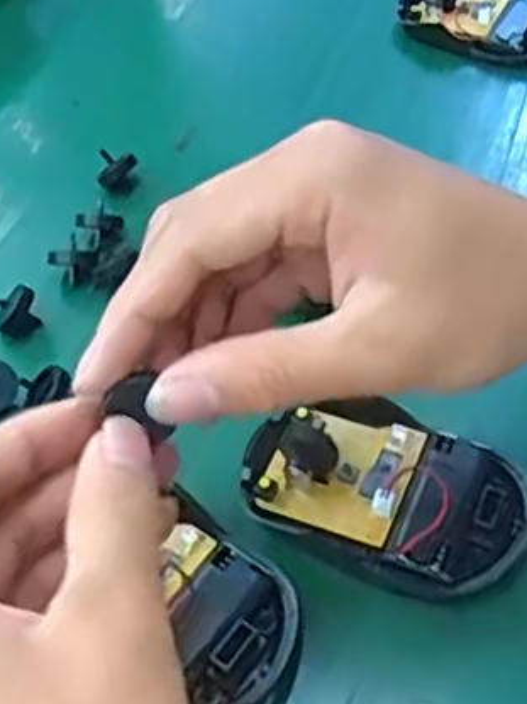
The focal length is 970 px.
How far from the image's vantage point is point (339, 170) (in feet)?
0.772

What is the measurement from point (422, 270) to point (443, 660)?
131 millimetres

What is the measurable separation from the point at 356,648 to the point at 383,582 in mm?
22

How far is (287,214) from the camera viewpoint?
0.781 ft

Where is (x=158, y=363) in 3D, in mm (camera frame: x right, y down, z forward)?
(-27, 2, 261)

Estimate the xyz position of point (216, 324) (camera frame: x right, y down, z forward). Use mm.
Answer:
(-13, -8, 281)

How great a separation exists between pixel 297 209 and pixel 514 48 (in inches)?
11.57

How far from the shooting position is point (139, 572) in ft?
0.703

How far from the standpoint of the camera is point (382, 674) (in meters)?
0.301

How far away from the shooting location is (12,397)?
0.372 meters

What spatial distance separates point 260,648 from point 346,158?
149mm

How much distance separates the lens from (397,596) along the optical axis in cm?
31.4

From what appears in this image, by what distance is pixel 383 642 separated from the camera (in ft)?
1.008

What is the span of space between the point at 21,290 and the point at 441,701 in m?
0.218

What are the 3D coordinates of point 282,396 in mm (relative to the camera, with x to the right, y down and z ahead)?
(5, 10, 244)

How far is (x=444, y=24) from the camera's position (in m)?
0.498

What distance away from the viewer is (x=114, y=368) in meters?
0.251
